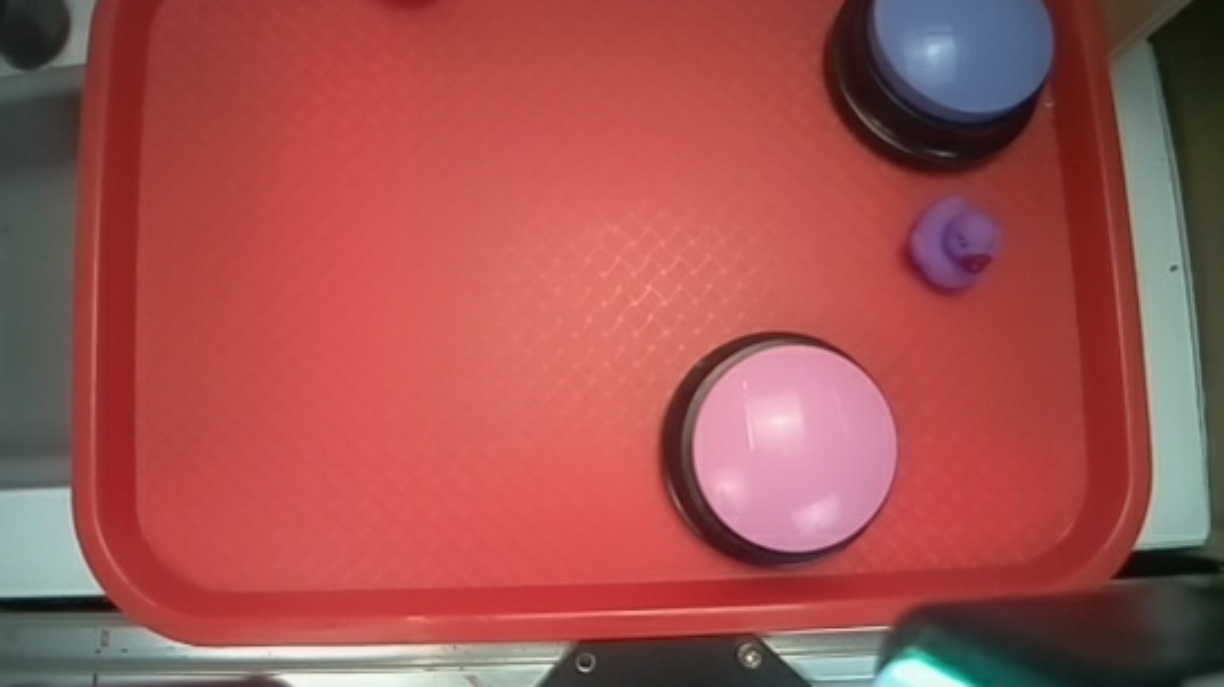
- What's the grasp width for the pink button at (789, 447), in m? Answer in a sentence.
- The pink button at (789, 447) has a width of 0.071 m.
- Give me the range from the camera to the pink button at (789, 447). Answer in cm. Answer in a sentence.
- The estimated depth of the pink button at (789, 447) from the camera is 25.2 cm.
